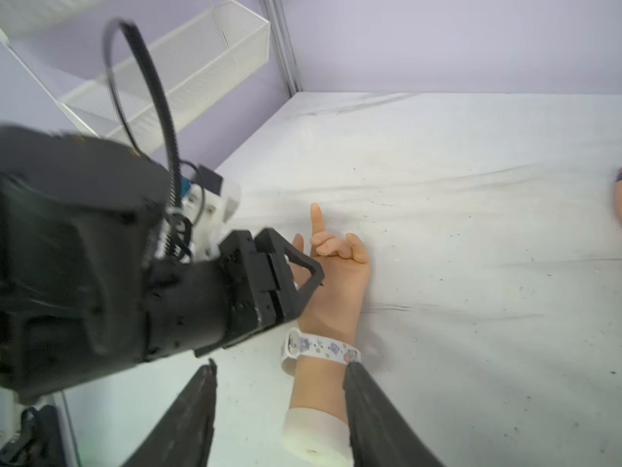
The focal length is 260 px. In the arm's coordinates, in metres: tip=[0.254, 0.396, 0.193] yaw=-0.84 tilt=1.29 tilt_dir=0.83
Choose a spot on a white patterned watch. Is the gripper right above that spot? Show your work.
White patterned watch: pixel (314, 346)
Spot straight below the gripper: (338, 443)
Error right in the image ≈ -0.009 m
Error up in the image ≈ 0.059 m
Image right, in the arm's axes = (cos(yaw), sin(yaw)) = (cos(-0.84), sin(-0.84)) = (0.667, -0.745)
Image up, in the arm's axes = (-sin(yaw), cos(yaw)) = (0.745, 0.667)
Move = error right × image right + error up × image up = -0.009 × (0.667, -0.745) + 0.059 × (0.745, 0.667) = (0.038, 0.046) m
New position = tip + move = (0.254, 0.396) + (0.038, 0.046) = (0.292, 0.442) m
Distance to move = √(0.038² + 0.046²) = 0.060 m
Lined up (within 0.02 m)? 0.060 ≥ 0.02, so no
